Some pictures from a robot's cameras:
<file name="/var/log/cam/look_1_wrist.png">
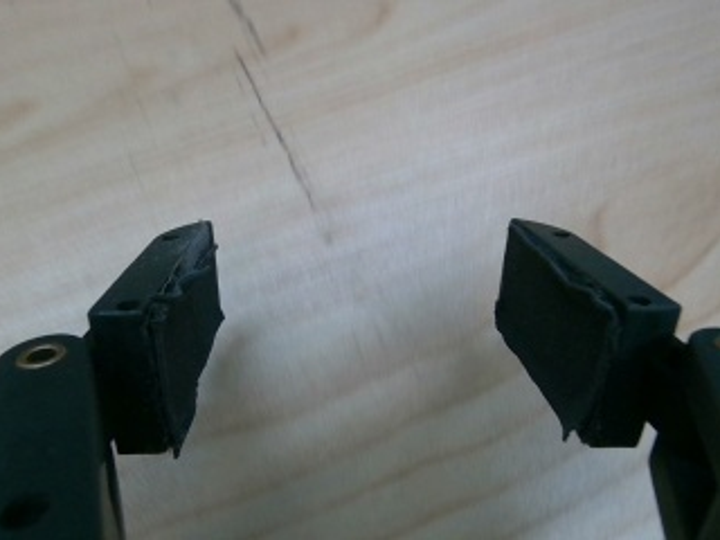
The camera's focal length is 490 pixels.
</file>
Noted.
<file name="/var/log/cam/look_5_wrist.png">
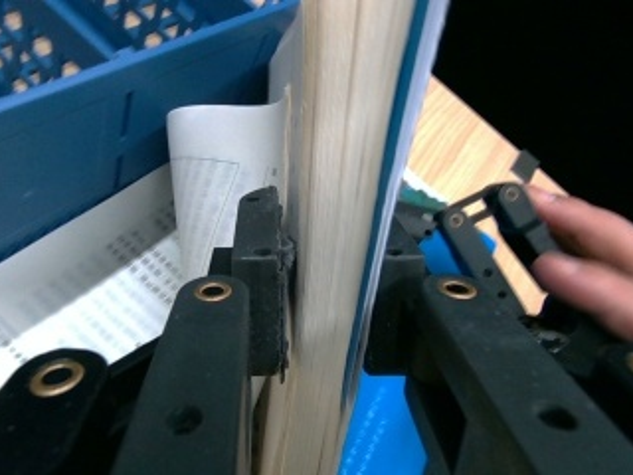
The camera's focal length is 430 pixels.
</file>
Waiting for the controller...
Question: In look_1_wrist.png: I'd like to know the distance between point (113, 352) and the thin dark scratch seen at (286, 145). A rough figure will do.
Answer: Straight line: 88 mm.

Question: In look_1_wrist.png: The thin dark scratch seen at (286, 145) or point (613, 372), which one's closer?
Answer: Pretty sure it's point (613, 372).

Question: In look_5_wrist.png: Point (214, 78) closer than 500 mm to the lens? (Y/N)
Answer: Y

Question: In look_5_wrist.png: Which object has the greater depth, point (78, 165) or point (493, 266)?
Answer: The farther one is point (493, 266).

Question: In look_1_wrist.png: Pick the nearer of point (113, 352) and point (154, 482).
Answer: The closer one is point (113, 352).

